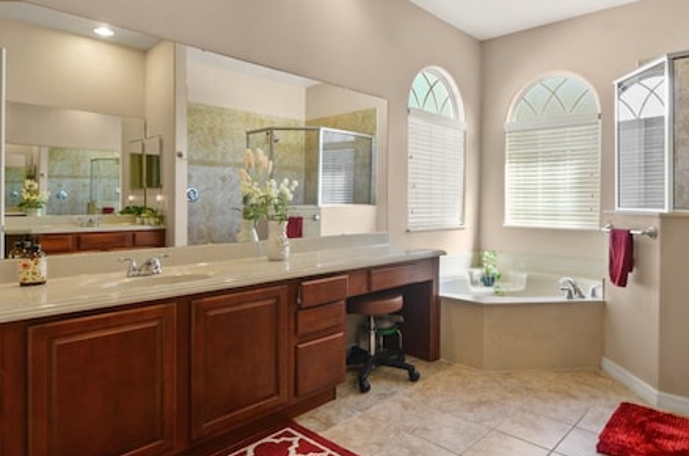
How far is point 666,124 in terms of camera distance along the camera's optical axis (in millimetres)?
2517

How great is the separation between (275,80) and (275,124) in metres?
0.27

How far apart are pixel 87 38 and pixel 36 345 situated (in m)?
1.35

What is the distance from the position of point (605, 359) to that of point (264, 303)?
240 cm

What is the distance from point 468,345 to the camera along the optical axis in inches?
126

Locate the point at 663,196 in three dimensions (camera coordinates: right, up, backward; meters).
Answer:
(1.98, 0.19, -2.53)

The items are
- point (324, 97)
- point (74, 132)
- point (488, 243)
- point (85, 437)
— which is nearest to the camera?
point (85, 437)

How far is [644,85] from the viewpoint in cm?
275

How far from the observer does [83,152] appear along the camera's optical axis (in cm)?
226

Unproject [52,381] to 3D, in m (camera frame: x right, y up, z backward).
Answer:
(-0.97, -0.51, -1.70)

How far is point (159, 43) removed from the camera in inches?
90.8

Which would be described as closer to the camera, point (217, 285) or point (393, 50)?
point (217, 285)

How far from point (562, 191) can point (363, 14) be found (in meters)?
2.29

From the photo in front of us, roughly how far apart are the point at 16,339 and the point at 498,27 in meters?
3.99

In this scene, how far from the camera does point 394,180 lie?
11.6 feet

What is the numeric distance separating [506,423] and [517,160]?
252cm

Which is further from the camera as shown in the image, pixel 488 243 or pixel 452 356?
pixel 488 243

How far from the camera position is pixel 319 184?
3.09m

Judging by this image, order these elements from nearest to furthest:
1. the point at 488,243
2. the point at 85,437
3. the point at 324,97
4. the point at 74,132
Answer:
the point at 85,437 → the point at 74,132 → the point at 324,97 → the point at 488,243

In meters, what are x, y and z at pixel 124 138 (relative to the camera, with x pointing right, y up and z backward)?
(-1.06, 0.45, -2.33)

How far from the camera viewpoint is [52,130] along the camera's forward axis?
85.2 inches

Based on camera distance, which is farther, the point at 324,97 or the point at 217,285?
the point at 324,97

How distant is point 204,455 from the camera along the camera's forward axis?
223cm
